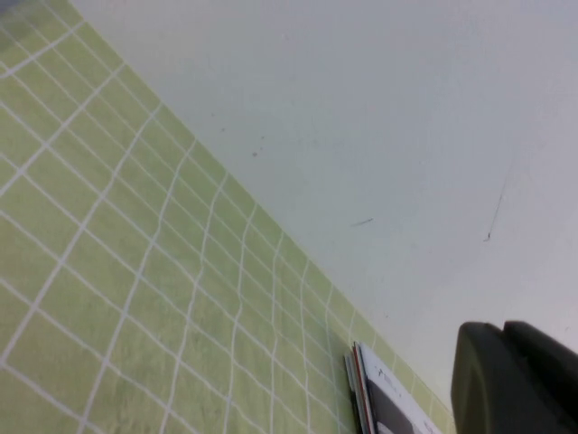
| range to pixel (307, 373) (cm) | 49.5 |
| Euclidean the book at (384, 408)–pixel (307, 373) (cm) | 10.4 |
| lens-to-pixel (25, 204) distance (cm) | 32.4 |
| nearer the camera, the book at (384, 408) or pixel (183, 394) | pixel (183, 394) |
